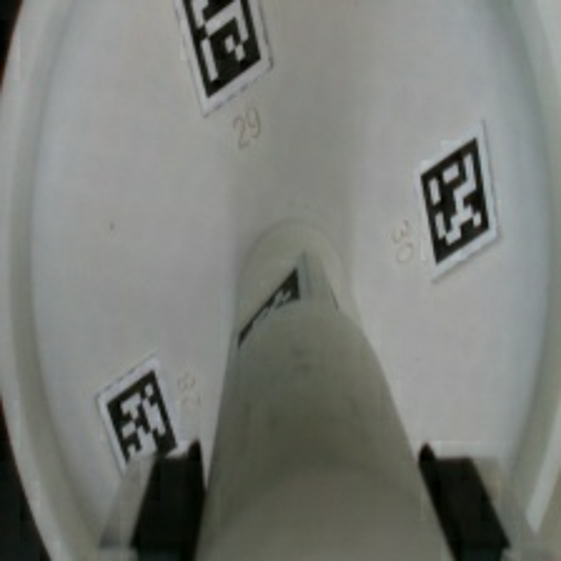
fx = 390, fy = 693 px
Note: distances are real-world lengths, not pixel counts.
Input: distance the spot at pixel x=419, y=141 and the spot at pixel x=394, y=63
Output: 0.018 meters.
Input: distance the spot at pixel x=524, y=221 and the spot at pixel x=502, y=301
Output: 0.018 meters.
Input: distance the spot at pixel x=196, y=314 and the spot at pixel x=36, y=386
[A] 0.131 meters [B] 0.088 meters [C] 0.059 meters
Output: [C] 0.059 meters
